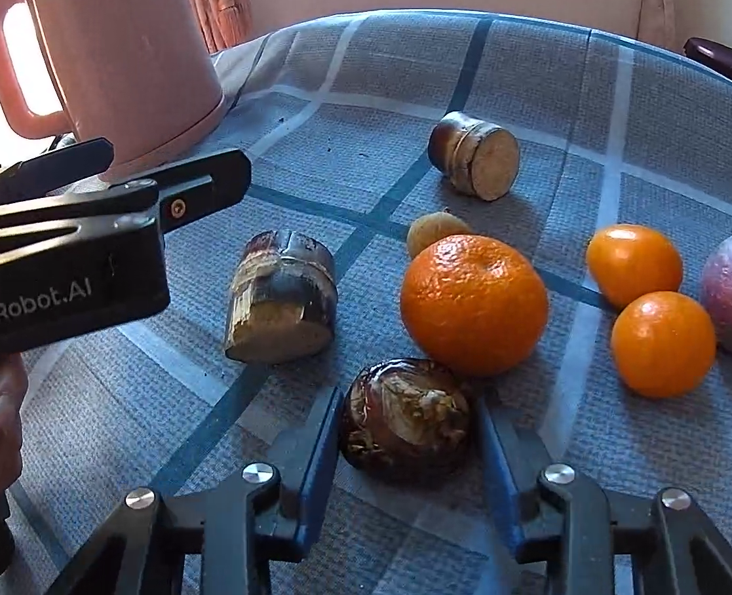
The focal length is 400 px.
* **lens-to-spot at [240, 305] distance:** 12 centimetres
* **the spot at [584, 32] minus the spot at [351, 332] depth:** 5 centimetres
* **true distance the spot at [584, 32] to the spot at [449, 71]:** 10 centimetres
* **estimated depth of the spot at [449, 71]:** 24 centimetres
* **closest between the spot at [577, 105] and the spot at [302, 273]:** the spot at [302, 273]
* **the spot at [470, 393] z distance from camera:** 11 centimetres
